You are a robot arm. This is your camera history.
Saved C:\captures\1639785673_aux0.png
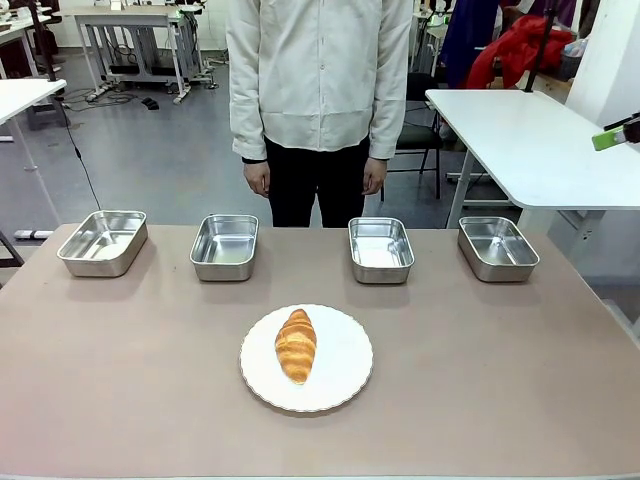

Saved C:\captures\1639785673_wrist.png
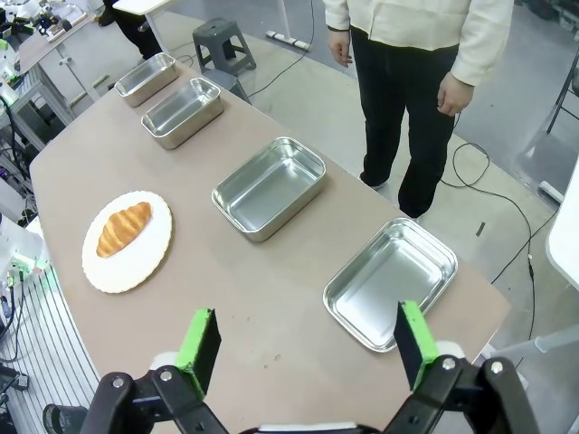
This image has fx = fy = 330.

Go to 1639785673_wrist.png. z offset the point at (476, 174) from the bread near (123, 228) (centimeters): 96.1
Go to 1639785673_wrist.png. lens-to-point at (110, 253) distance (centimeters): 57.4
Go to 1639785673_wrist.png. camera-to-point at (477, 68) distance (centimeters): 59.3
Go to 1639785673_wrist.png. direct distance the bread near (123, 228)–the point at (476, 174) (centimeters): 165.9
